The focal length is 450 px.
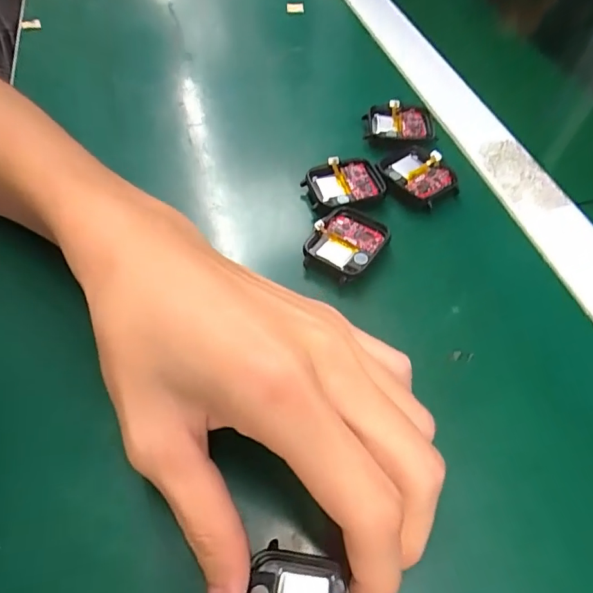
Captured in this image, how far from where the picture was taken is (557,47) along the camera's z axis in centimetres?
126.2

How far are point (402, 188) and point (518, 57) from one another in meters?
0.964

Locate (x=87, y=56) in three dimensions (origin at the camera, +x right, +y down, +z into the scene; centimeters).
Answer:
(-23.8, -27.2, 51.4)

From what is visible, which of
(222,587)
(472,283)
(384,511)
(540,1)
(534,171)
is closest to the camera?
(384,511)

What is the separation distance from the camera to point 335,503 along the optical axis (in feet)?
0.417

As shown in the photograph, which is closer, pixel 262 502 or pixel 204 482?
pixel 204 482

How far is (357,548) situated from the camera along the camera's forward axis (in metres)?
0.128

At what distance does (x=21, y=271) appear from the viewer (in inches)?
10.03

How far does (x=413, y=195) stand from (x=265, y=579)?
0.210 metres

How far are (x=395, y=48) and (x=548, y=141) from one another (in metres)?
0.419

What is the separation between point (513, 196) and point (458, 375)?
13.1 centimetres

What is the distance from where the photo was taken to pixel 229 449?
0.188 metres

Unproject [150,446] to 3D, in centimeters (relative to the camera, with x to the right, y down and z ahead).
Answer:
(-4.9, 5.0, 15.1)

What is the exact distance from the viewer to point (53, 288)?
250 millimetres

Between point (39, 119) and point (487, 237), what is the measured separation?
0.256 meters

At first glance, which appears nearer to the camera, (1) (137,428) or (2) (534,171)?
(1) (137,428)

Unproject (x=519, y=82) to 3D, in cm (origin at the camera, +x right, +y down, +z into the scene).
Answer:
(49.7, -47.6, 100.6)

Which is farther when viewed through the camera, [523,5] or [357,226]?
[523,5]

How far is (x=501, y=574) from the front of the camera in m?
0.176

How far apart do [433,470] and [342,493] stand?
3.4 cm

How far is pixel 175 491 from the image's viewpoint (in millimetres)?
150

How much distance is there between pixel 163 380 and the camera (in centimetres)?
14.9

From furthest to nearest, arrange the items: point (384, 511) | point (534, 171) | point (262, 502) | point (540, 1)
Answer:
point (540, 1)
point (534, 171)
point (262, 502)
point (384, 511)
